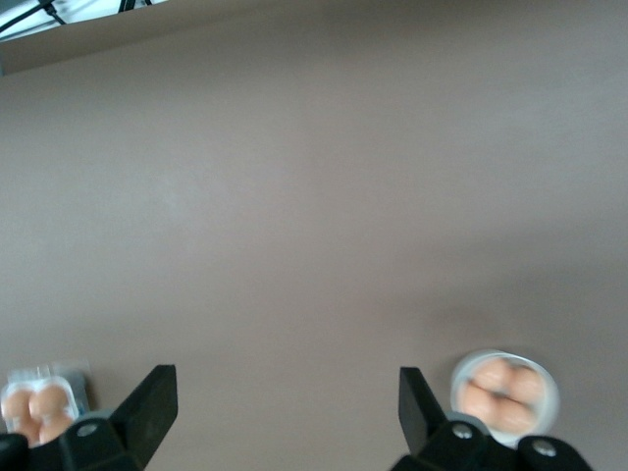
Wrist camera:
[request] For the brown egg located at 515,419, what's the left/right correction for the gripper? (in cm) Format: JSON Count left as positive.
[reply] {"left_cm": -25.0}
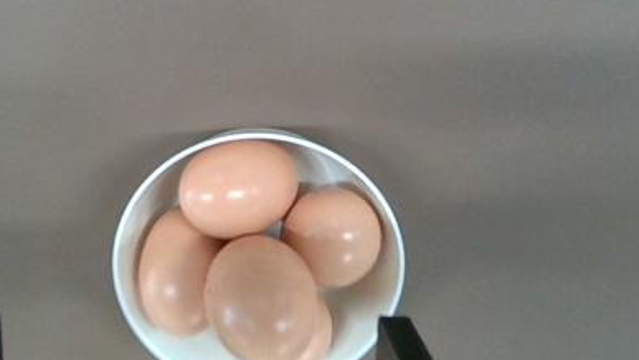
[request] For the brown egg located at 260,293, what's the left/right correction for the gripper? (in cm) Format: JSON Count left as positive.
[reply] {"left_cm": -2.0}
